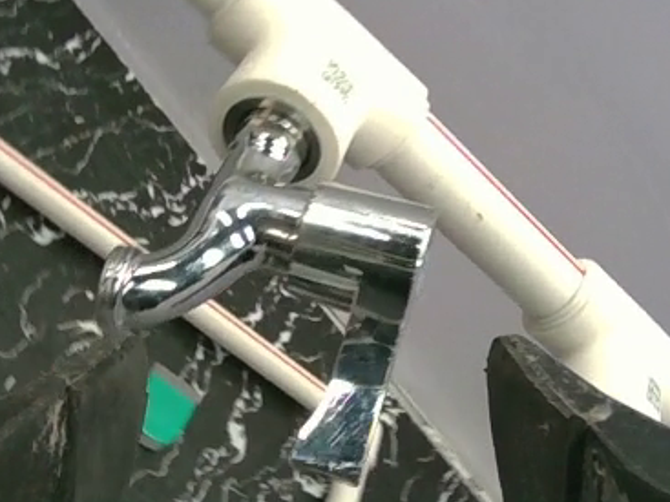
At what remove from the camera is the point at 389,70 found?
231 millimetres

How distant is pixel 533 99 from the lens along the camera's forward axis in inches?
24.25

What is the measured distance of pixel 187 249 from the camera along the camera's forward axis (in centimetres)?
17.2

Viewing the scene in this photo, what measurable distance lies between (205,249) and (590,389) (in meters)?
0.09

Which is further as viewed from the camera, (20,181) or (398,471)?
(398,471)

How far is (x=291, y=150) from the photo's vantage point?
20.0 cm

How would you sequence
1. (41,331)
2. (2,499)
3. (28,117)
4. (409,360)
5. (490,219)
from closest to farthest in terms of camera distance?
(2,499) → (490,219) → (41,331) → (28,117) → (409,360)

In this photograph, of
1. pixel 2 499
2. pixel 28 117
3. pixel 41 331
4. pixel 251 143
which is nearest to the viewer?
pixel 2 499

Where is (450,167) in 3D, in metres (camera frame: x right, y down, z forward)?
(0.036, -0.026, 0.243)

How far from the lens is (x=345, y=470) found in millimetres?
163

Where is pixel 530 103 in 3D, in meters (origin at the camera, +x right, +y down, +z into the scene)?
(0.154, -0.116, 0.618)

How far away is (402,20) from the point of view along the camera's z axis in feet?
2.08

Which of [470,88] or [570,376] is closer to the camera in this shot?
[570,376]

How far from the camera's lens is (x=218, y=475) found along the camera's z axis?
59.5 cm

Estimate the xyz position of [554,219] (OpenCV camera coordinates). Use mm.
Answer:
(182, -26, 653)

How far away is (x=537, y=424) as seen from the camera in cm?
10.8

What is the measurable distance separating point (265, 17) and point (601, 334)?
0.15 meters

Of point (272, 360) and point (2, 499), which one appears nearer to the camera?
point (2, 499)

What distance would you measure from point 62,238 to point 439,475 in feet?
1.34

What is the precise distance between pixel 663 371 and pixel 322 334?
1.616 feet

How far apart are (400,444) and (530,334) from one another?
0.49 meters

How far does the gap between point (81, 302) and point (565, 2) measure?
41.7 cm

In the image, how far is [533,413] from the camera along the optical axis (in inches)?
4.39
